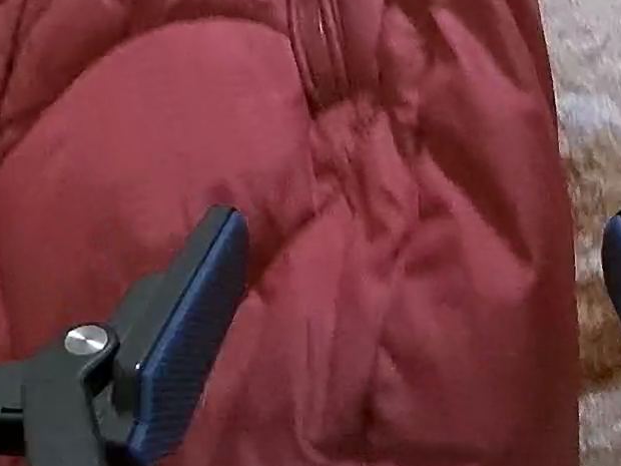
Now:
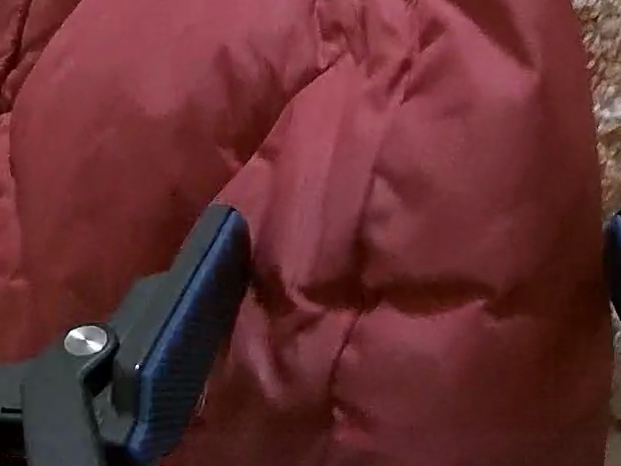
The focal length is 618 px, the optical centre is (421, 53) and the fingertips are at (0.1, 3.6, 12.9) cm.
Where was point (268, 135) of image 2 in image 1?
[265, 274]
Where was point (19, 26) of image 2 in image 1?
out of view
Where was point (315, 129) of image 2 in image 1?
[314, 281]
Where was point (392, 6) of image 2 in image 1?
[392, 170]
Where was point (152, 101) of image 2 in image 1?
[145, 220]
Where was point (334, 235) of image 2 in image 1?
[339, 396]
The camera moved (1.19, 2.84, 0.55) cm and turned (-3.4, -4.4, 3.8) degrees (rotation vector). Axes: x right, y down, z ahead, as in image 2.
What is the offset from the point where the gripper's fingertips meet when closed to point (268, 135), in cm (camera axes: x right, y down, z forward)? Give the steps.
In image 1: (265, 274)
Lens distortion: too large to triangulate
Estimated depth ≈ 14.3 cm
Right of the camera = (x - centre x) · depth / focal length = (268 - 421) · 14.3 / 618 = -3.5 cm
Down from the camera = (y - centre y) · depth / focal length = (135 - 53) · 14.3 / 618 = 1.9 cm
From the fingertips = (right, down, depth) - fingertips = (-3.5, 1.9, 14.3) - (0.1, 3.6, 12.9) = (-3.6, -1.7, 1.4) cm
Between the fingers? no
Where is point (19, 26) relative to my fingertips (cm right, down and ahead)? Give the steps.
In image 1: out of view, so can't triangulate
Estimated depth ≈ 22.5 cm
Right of the camera ≈ -17.3 cm
Down from the camera ≈ -1.2 cm
From the fingertips = (right, down, depth) - fingertips = (-17.3, -1.2, 22.5) - (0.1, 3.6, 12.9) = (-17.4, -4.8, 9.6) cm
Between the fingers? no
